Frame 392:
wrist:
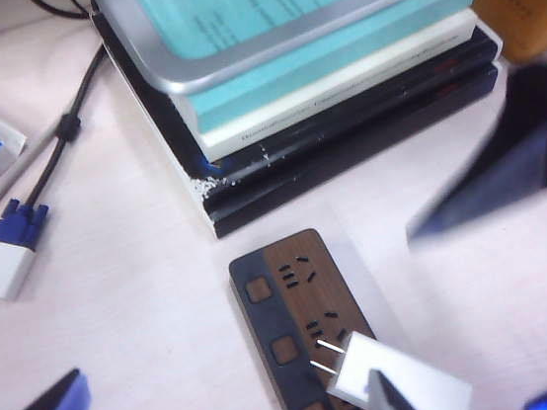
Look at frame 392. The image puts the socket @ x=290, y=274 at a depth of 309 millimeters.
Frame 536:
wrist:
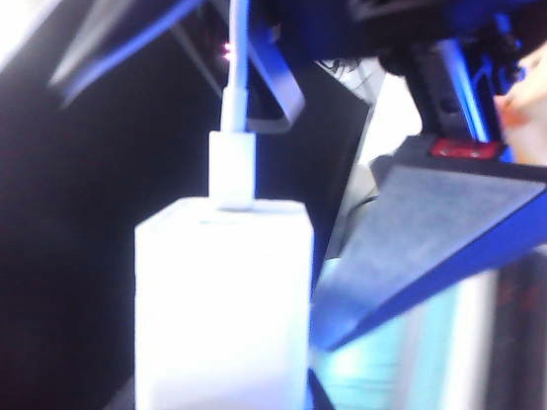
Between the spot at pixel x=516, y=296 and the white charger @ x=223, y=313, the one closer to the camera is the white charger @ x=223, y=313.
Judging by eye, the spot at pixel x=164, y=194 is 361 millimeters from the camera.
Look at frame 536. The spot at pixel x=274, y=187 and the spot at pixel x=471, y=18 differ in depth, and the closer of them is the spot at pixel x=471, y=18.
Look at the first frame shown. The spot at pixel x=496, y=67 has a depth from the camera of 401 millimeters.
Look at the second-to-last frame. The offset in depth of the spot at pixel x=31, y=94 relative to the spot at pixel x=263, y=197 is 69 millimeters.
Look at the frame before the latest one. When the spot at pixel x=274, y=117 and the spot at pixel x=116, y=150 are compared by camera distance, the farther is the spot at pixel x=116, y=150.
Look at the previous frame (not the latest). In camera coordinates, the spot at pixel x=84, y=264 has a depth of 343 millimeters.
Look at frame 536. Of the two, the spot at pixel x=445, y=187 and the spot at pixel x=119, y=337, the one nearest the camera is the spot at pixel x=445, y=187.
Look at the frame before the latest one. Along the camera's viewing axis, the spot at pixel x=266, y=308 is 300 millimeters out.
